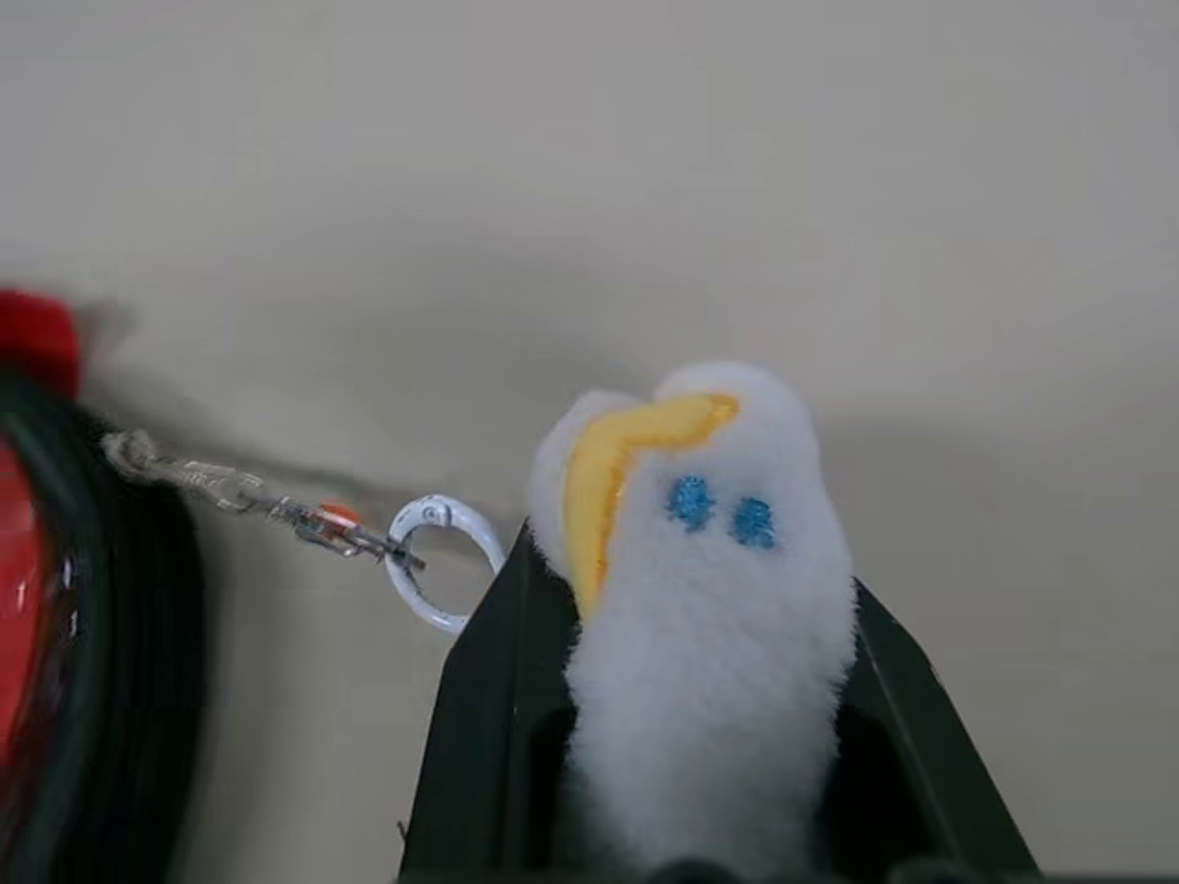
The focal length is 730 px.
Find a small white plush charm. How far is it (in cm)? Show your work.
Pixel: (686, 520)
Edges: (577, 641), (854, 604)
Size in pixels = √((854 - 577)² + (641 - 604)²) = 279 px
Real size ≈ 2.6 cm
Distance from the camera = focal length × real size / size in pixels = 730 × 2.6 / 279 = 6.8 cm
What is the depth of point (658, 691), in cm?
6.0
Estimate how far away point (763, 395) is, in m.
0.08
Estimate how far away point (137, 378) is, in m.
0.15
